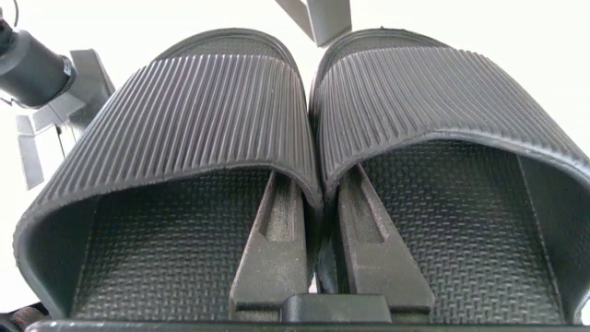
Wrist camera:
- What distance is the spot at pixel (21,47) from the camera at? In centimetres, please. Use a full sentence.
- From where the picture was taken, the spot at pixel (21,47) is about 115.3 cm away.
